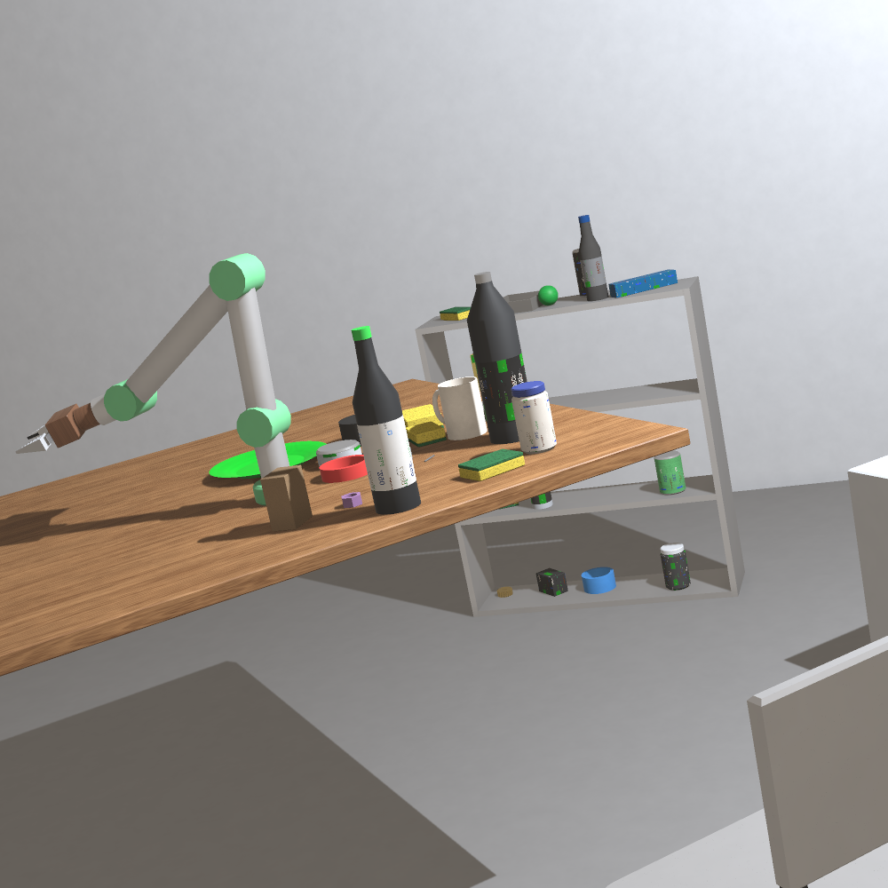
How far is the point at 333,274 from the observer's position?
5.143 metres

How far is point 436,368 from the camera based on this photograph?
4113mm

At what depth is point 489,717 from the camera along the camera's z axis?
3.508 meters

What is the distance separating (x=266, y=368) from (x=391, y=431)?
33.0 cm

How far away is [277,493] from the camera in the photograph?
7.562 ft

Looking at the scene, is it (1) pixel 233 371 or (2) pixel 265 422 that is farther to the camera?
(1) pixel 233 371

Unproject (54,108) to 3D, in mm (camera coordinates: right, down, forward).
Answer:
(-1452, -1250, 5287)

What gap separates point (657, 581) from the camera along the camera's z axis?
4163 millimetres

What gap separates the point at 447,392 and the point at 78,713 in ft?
6.458

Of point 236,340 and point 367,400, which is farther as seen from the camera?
point 236,340

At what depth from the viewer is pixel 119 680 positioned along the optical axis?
429.7cm

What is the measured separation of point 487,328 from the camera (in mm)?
2552

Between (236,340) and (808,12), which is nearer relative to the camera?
(236,340)

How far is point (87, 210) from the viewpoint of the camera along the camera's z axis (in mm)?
5363

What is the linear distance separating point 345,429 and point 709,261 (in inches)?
89.28

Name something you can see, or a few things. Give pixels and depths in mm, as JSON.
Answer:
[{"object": "sponge", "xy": [425, 433], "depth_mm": 2715}]

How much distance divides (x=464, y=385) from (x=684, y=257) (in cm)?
226.9

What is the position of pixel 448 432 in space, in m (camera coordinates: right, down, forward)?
(0.009, -0.023, 2.722)
